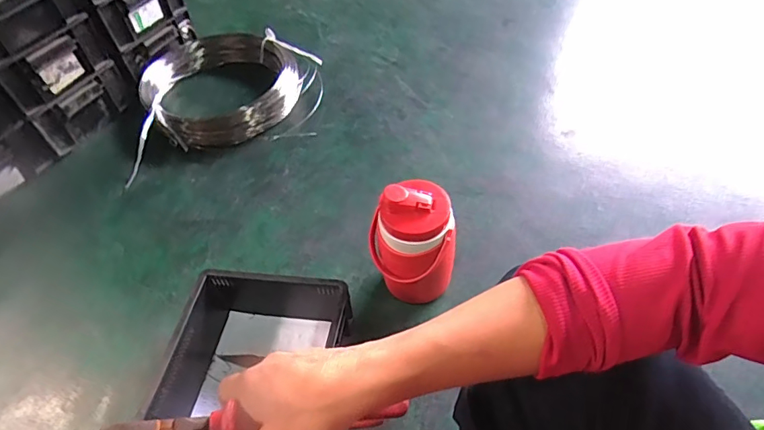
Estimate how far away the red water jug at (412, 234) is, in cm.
79.5
